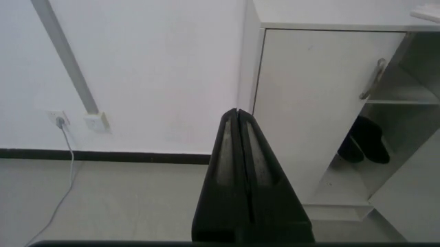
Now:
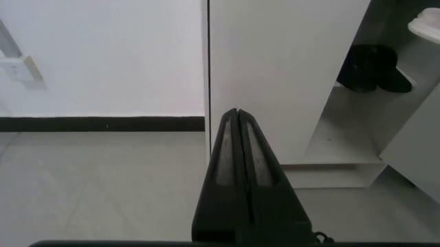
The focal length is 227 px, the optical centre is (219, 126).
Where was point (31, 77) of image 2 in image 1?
[104, 127]
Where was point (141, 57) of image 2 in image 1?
[188, 116]
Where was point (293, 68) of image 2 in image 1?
[305, 155]
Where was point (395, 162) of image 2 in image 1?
[380, 206]
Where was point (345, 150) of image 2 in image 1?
[342, 193]
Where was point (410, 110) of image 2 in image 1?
[390, 173]
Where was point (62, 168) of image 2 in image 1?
[121, 194]
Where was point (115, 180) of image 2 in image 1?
[164, 205]
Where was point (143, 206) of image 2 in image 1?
[187, 229]
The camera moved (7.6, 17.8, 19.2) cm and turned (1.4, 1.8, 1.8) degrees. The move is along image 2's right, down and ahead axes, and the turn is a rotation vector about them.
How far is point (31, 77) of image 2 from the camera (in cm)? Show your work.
In image 1: (104, 127)
Lens distortion: small
With the camera's turn undone = (104, 127) rotated by (-1.4, -1.8, -1.8) degrees = (95, 136)
Shift in x = 95 - 31 = 64 px
Pixels from centre = 95 - 219 = -124 px
Depth = (focal length * move right - pixels from centre * move ahead) / shift = (227 * 7.6 - (-124) * 19.2) / 64 = (1725.2 - (-2380.8)) / 64 = 4106 / 64 = 64.2 cm
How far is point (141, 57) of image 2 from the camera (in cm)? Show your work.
In image 1: (188, 116)
Lens distortion: small
With the camera's turn undone = (188, 116) rotated by (-1.4, -1.8, -1.8) degrees = (181, 123)
Shift in y = 123 - 57 = 66 px
Pixels from centre = 123 - 126 = -3 px
Depth = (focal length * move down - pixels from centre * move ahead) / shift = (227 * 17.8 - (-3) * 19.2) / 66 = (4040.6 - (-57.6)) / 66 = 4098.2 / 66 = 62.1 cm
